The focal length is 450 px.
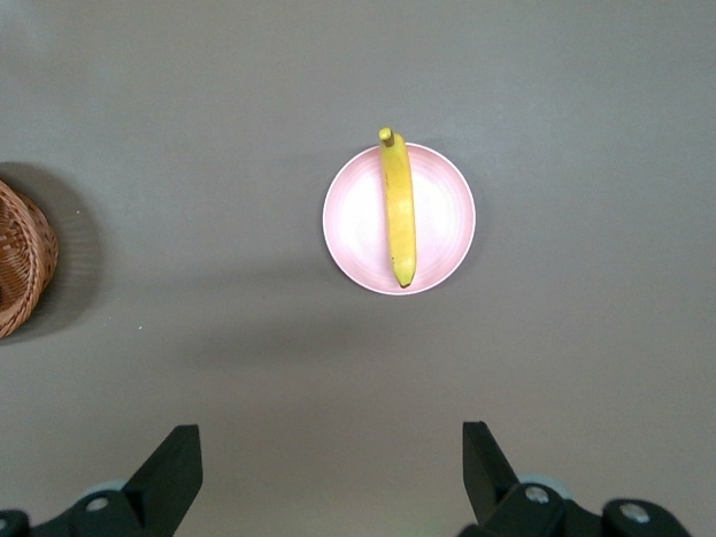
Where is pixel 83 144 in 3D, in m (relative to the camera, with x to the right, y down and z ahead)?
(-0.378, -0.171, 0.610)

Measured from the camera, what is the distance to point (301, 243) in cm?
60.9

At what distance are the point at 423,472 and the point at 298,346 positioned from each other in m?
0.259

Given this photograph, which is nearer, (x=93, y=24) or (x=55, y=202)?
(x=93, y=24)

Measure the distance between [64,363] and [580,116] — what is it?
800 millimetres

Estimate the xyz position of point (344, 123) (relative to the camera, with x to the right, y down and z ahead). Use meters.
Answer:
(-0.018, -0.190, 0.583)

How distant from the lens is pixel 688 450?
0.614 meters

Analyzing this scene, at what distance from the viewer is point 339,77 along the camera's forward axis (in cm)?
57.5

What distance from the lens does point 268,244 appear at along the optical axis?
0.613 metres

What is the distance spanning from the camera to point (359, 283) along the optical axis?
23.46 inches

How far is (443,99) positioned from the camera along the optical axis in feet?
1.871

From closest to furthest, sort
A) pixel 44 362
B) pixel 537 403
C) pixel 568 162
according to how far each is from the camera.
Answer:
1. pixel 568 162
2. pixel 537 403
3. pixel 44 362

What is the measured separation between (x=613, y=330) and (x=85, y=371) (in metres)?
0.757

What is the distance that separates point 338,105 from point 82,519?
553mm

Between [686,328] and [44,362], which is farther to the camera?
[44,362]

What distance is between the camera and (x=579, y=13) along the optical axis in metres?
0.544

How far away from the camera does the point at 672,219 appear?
571 mm

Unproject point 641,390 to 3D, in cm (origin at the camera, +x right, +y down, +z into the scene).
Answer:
(39.3, 16.9, 60.7)

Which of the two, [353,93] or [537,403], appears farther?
[537,403]

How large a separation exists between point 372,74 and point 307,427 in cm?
49.6

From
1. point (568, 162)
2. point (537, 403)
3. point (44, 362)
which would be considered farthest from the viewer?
point (44, 362)

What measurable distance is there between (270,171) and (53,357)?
428 mm

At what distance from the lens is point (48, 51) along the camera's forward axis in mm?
595
